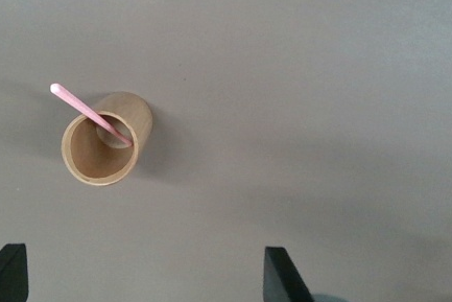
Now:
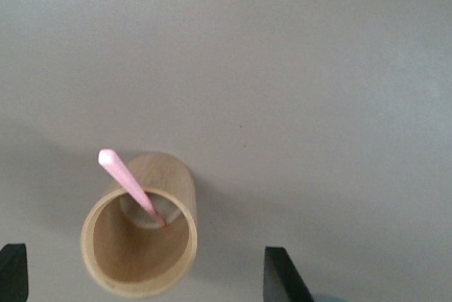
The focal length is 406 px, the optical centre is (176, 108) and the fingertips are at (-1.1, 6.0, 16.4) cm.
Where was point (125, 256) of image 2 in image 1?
[98, 164]
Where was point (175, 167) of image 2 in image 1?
[131, 99]
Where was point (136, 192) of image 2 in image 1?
[90, 114]
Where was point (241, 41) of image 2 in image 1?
out of view
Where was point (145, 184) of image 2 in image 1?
[99, 108]
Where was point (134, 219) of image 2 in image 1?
[109, 143]
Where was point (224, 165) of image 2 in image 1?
[172, 95]
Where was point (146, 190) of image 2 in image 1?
[100, 112]
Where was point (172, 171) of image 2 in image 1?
[126, 102]
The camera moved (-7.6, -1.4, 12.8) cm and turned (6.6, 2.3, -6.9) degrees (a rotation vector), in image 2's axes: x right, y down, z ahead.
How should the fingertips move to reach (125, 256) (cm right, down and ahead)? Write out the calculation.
In image 1: (98, 164)
Lens distortion: small
Corrected for the turn = (98, 164) rotated by (-6.6, -2.3, 6.9) degrees = (70, 202)
Disparity in x = 70 - 125 = -55 px
Pixels from centre = 70 - 176 = -106 px
Depth = (focal length * move right - pixels from centre * move ahead) / disparity = (406 * (-7.6) - (-106) * 12.8) / (-55) = (-3085.6 - (-1356.8)) / (-55) = -1728.8 / (-55) = 31.4 cm
Right of the camera = (x - centre x) * depth / focal length = (125 - 176) * 31.4 / 406 = -3.9 cm
Down from the camera = (y - centre y) * depth / focal length = (256 - 108) * 31.4 / 406 = 11.4 cm
From the fingertips = (right, down, depth) - fingertips = (-3.9, 11.4, 31.4) - (-1.1, 6.0, 16.4) = (-2.8, 5.4, 15.0) cm
Is that point where the fingertips would close? no
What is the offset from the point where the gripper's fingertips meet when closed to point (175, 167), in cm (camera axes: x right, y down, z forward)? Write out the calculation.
In image 1: (131, 99)
Lens distortion: small
Corrected for the turn = (131, 99) rotated by (-6.6, -2.3, 6.9) degrees = (113, 139)
Disparity in x = 113 - 175 = -62 px
Pixels from centre = 113 - 176 = -63 px
Depth = (focal length * move right - pixels from centre * move ahead) / disparity = (406 * (-7.6) - (-63) * 12.8) / (-62) = (-3085.6 - (-806.4)) / (-62) = -2279.2 / (-62) = 36.8 cm
Right of the camera = (x - centre x) * depth / focal length = (175 - 176) * 36.8 / 406 = -0.1 cm
Down from the camera = (y - centre y) * depth / focal length = (167 - 108) * 36.8 / 406 = 5.3 cm
From the fingertips = (right, down, depth) - fingertips = (-0.1, 5.3, 36.8) - (-1.1, 6.0, 16.4) = (1.0, -0.7, 20.4) cm
Is that point where the fingertips would close? no
